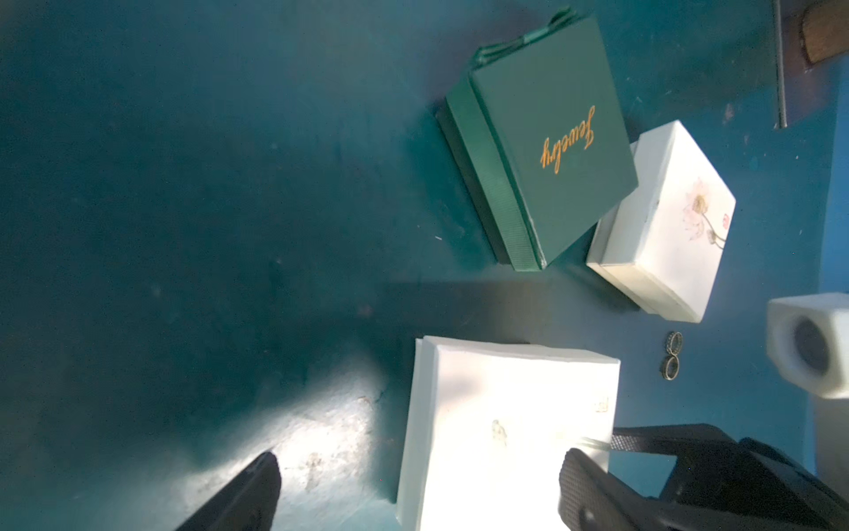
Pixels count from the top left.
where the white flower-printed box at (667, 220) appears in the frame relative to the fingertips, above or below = above
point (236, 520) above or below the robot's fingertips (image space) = below
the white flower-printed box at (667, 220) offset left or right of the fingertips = 14 cm to the right
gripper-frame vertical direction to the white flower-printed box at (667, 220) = up
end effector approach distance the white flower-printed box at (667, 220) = 11 cm
